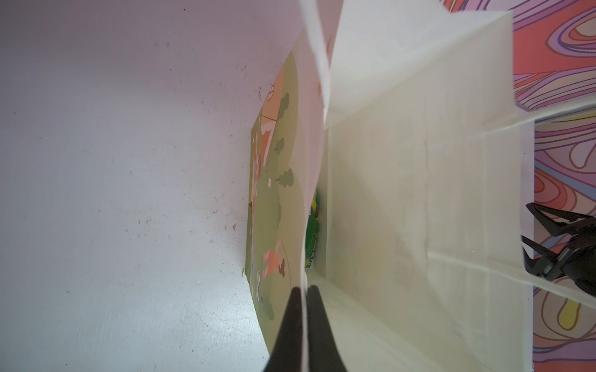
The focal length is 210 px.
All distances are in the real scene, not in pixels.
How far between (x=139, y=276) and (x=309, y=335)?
298mm

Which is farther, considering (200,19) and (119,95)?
(200,19)

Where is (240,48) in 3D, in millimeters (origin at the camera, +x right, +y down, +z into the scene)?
(-95, -200, 333)

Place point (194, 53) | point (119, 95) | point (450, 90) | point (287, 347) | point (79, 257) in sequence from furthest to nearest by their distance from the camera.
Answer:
point (194, 53) > point (119, 95) > point (79, 257) > point (450, 90) > point (287, 347)

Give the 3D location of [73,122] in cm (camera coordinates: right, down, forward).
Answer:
(-27.8, -6.9, 25.6)

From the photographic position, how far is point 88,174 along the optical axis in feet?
0.85

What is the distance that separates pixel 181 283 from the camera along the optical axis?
28.4 cm

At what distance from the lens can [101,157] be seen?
26.3cm

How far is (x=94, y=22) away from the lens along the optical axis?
269 mm

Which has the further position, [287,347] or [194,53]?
[194,53]

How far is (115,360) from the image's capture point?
0.840 ft

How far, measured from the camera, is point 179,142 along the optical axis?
29.4 centimetres

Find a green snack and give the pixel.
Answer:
[311, 232]

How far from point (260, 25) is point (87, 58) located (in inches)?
9.52

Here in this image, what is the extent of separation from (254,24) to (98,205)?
333mm

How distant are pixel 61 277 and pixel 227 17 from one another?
0.40 metres

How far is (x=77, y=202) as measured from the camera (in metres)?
0.25

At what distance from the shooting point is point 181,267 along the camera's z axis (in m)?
0.29
